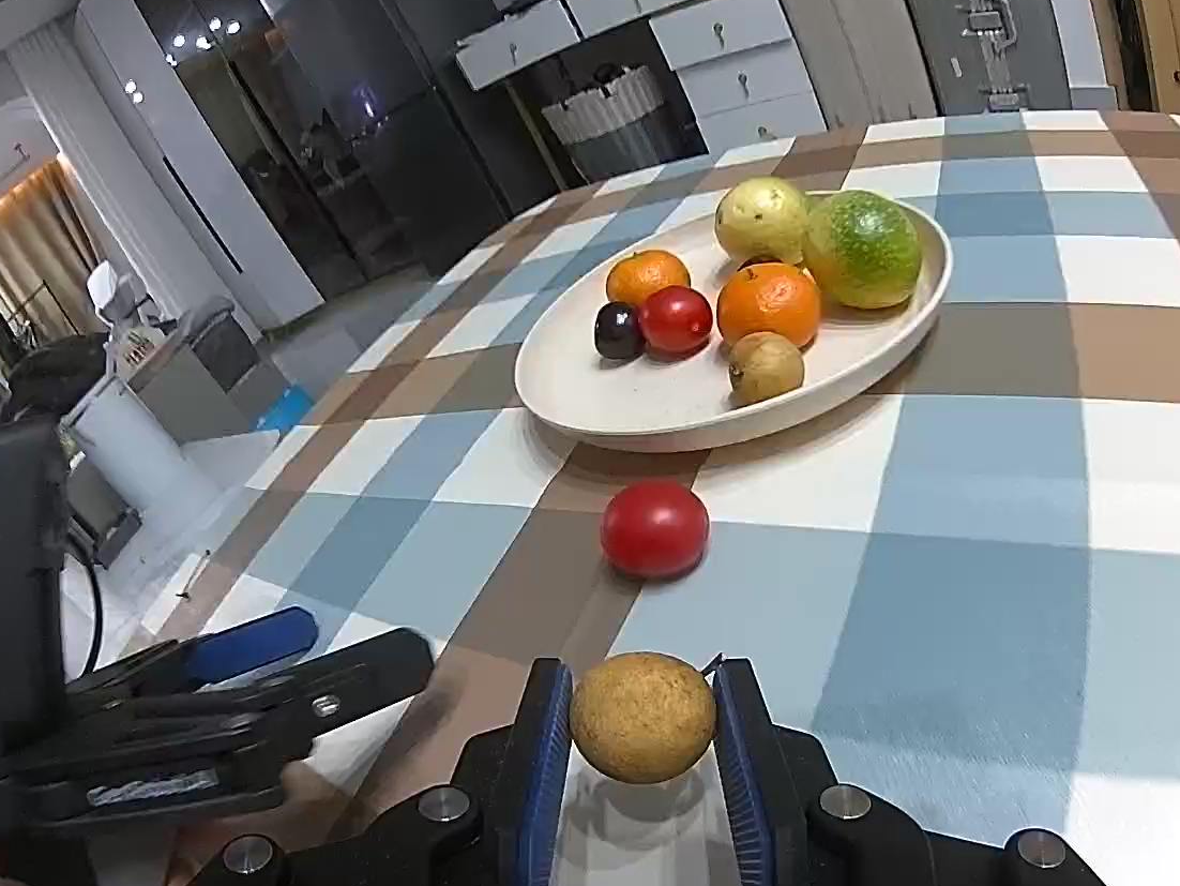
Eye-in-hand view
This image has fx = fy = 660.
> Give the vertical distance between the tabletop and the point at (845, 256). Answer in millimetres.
Its height is 36 millimeters.
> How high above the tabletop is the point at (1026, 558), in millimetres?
It's 0 millimeters up.
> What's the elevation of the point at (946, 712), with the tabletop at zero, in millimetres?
It's 0 millimeters up.
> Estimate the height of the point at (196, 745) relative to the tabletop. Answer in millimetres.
Its height is 78 millimeters.
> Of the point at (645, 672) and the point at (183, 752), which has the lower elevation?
The point at (645, 672) is lower.
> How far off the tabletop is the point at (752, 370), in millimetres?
Its height is 25 millimeters.
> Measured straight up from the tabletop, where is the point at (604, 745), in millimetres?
It's 51 millimeters up.
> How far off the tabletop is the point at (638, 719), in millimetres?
Its height is 54 millimeters.
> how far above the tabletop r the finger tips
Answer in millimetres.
I'd estimate 40 millimeters.
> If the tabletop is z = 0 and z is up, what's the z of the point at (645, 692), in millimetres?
It's 55 millimeters up.
